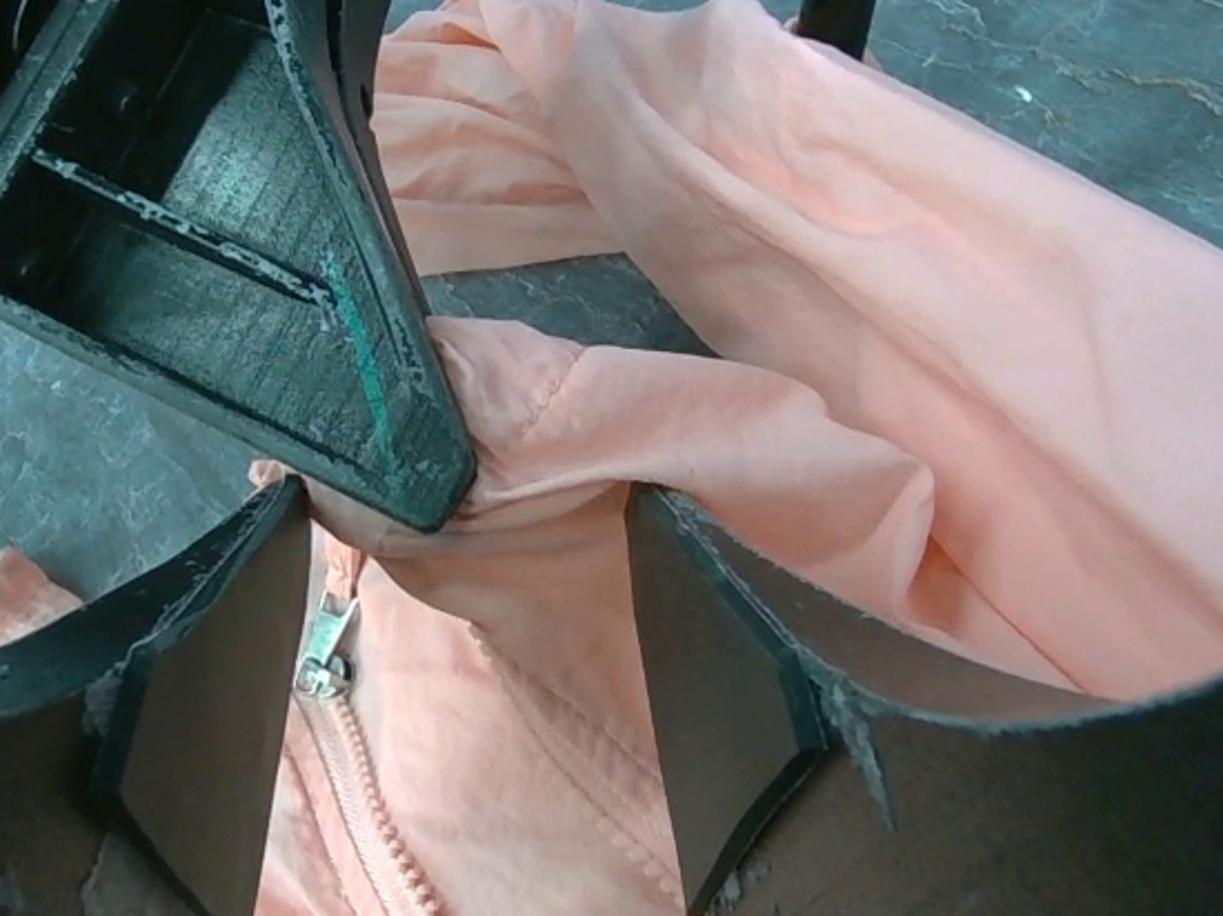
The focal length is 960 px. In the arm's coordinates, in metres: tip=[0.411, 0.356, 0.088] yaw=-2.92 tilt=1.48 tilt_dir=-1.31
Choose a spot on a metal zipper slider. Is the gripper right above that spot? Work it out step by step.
Metal zipper slider: at (321, 681)
Spot straight below the gripper: (598, 650)
Error right in the picture: about -0.065 m
Error up in the picture: about -0.002 m
Picture right, in the arm's axes = (cos(yaw), sin(yaw)) = (cos(-2.92), sin(-2.92)) = (-0.976, -0.220)
Picture up, in the arm's axes = (-sin(yaw), cos(yaw)) = (0.220, -0.976)
Move = error right * picture right + error up * picture up = -0.065 * (-0.976, -0.220) + (-0.002) * (0.220, -0.976) = (0.063, 0.016) m
Target = tip + move = (0.411, 0.356) + (0.063, 0.016) = (0.474, 0.372) m
Length of the move = sqrt(0.063^2 + 0.016^2) = 0.065 m
Lined up (within 0.02 m)? 0.065 >= 0.02, so no
